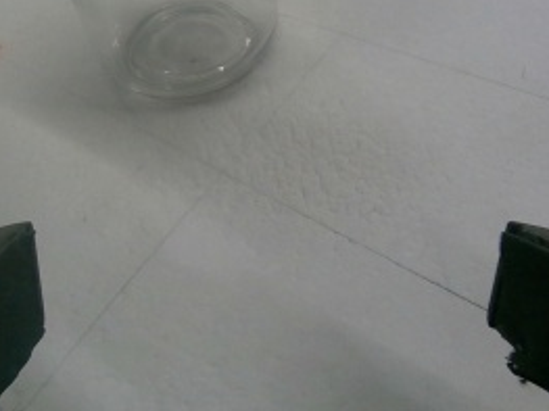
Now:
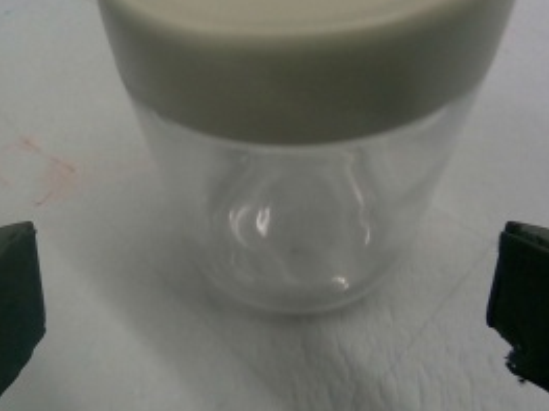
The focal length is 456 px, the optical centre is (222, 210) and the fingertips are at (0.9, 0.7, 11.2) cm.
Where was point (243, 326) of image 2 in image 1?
[153, 116]
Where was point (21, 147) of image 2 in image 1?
out of view
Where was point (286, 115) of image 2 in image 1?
out of view
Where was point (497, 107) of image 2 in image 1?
out of view
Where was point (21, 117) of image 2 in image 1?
out of view
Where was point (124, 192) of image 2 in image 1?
[47, 53]
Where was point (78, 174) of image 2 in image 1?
[6, 49]
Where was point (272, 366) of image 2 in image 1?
[178, 136]
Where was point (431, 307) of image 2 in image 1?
[296, 80]
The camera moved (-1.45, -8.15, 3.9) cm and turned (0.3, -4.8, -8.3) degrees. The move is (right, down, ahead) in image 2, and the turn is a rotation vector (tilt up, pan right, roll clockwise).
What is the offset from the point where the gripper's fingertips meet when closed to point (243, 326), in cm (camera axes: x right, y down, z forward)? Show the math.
In image 1: (153, 116)
Lens distortion: small
Corrected for the turn = (153, 116) rotated by (-0.3, 4.8, 8.3) degrees = (206, 113)
Shift in y = 113 − 326 = -213 px
Pixels from centre = 113 − 210 = -97 px
Depth = (focal length × move down − pixels from centre × move ahead) / shift = (456 × (-8.15) − (-97) × 3.9) / (-213) = (-3716.4 − (-378.3)) / (-213) = -3338.1 / (-213) = 15.7 cm
Right of the camera = (x − centre x) × depth / focal length = (243 − 222) × 15.7 / 456 = 0.7 cm
Down from the camera = (y − centre y) × depth / focal length = (326 − 210) × 15.7 / 456 = 4.0 cm
Offset = (right, down, depth) − fingertips = (0.7, 4.0, 15.7) − (0.9, 0.7, 11.2) = (-0.2, 3.3, 4.5) cm
If I closed now, would that point be between the fingertips? no
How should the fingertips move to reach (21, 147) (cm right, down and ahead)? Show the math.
In image 1: out of view, so can't triangulate
Depth by eye ≈ 22.2 cm
Right of the camera = (x − centre x) × depth / focal length = (21 − 222) × 22.2 / 456 = -9.8 cm
Down from the camera = (y − centre y) × depth / focal length = (147 − 210) × 22.2 / 456 = -3.1 cm
Offset = (right, down, depth) − fingertips = (-9.8, -3.1, 22.2) − (0.9, 0.7, 11.2) = (-10.7, -3.8, 11.0) cm
If I closed now, would that point be between the fingertips? no
